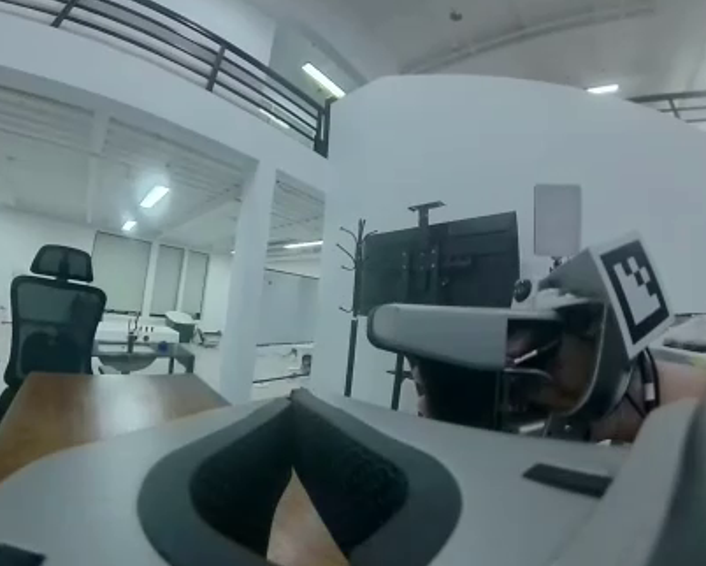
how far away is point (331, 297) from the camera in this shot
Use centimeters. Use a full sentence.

The distance between the lens and point (331, 297) is 278.6 cm.

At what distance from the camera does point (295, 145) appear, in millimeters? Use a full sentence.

Relative to the camera, point (295, 145) sits at a depth of 2577 mm.

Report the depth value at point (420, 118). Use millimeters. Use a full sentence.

Along the camera's viewing axis, point (420, 118) is 2378 mm out.

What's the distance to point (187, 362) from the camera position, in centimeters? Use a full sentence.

From where the picture was taken, point (187, 362) is about 176.5 cm away.

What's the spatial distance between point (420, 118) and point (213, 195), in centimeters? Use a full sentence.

Measured in 3D, the distance from point (420, 118) to point (213, 195) is 299.4 cm.

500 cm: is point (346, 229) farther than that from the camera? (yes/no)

no

